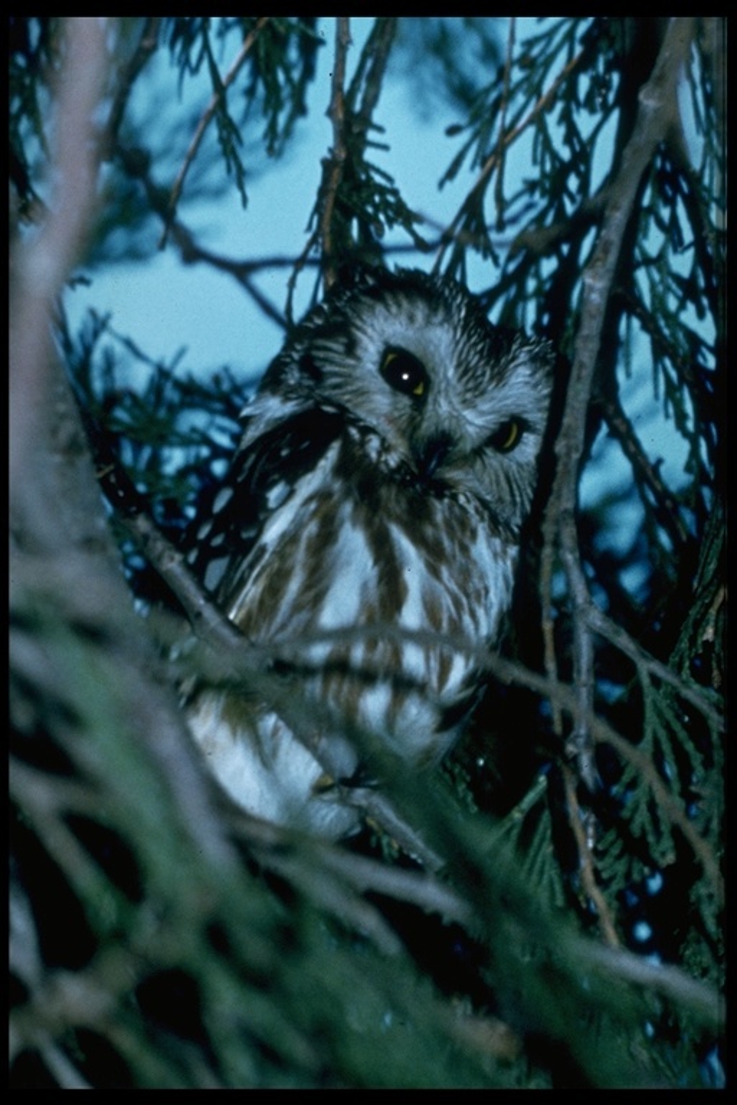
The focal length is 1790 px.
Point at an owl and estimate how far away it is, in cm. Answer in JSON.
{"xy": [369, 537], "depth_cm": 52.3}
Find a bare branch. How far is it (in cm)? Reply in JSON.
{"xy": [586, 364], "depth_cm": 45.0}
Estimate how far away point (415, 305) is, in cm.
57.1
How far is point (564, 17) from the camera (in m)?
0.53
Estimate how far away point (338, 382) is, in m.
0.57
